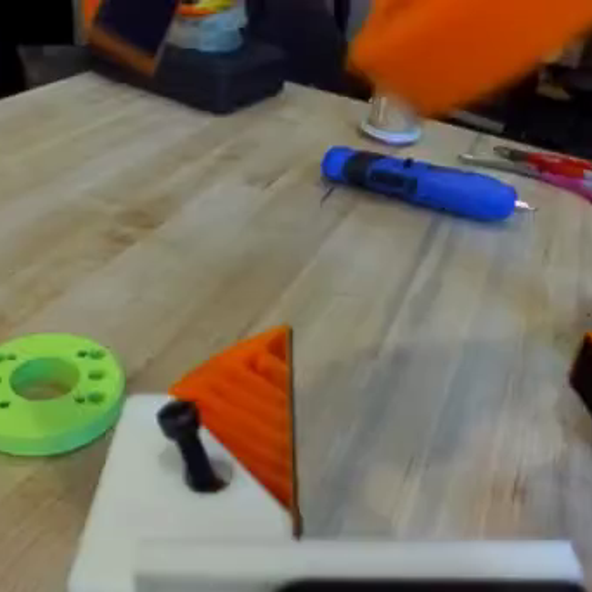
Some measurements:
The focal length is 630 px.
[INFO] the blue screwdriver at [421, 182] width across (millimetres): 46
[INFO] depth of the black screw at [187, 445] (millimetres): 154
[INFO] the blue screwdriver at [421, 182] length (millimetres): 208
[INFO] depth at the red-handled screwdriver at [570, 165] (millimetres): 804
